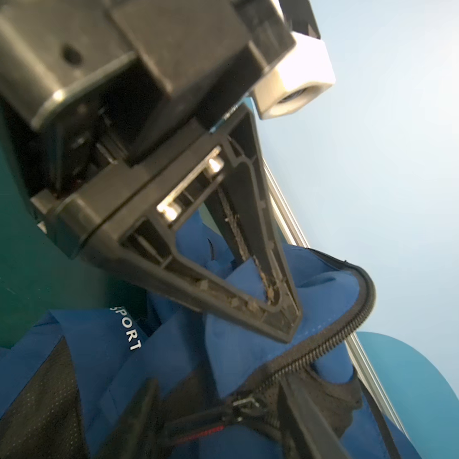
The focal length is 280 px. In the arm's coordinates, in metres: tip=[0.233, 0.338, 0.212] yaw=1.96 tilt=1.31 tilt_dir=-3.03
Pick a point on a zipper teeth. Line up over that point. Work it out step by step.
Zipper teeth: at (322, 346)
Spot straight below the gripper: (31, 440)
Gap right in the picture ≈ 0.038 m
Gap up in the picture ≈ 0.017 m
Picture right, in the arm's axes = (cos(yaw), sin(yaw)) = (cos(1.96), sin(1.96)) = (-0.379, 0.925)
Picture up, in the arm's axes = (-sin(yaw), cos(yaw)) = (-0.925, -0.379)
Move = gap right × picture right + gap up × picture up = 0.038 × (-0.379, 0.925) + 0.017 × (-0.925, -0.379) = (-0.030, 0.029) m
Target = tip + move = (0.233, 0.338) + (-0.030, 0.029) = (0.203, 0.367) m
Distance to move = √((-0.030)² + 0.029²) = 0.042 m
Lined up before the move (within 0.02 m)? 0.042 ≥ 0.02, so no
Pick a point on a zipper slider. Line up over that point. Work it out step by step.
Zipper slider: at (244, 405)
Spot straight below the gripper: (31, 440)
Gap right in the picture ≈ 0.021 m
Gap up in the picture ≈ -0.001 m
Picture right, in the arm's axes = (cos(yaw), sin(yaw)) = (cos(1.96), sin(1.96)) = (-0.379, 0.925)
Picture up, in the arm's axes = (-sin(yaw), cos(yaw)) = (-0.925, -0.379)
Move = gap right × picture right + gap up × picture up = 0.021 × (-0.379, 0.925) + (-0.001) × (-0.925, -0.379) = (-0.007, 0.020) m
Target = tip + move = (0.233, 0.338) + (-0.007, 0.020) = (0.226, 0.358) m
Distance to move = √((-0.007)² + 0.020²) = 0.021 m
Lined up before the move (within 0.02 m)? 0.021 ≥ 0.02, so no
